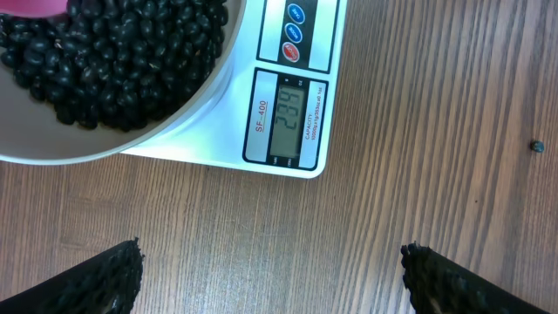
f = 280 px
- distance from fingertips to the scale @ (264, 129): 12.0 centimeters
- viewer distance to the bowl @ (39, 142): 14.3 centimeters
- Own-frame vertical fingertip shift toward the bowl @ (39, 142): up
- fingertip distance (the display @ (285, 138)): 11.9 centimeters
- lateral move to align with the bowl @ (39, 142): left 12.2 centimeters
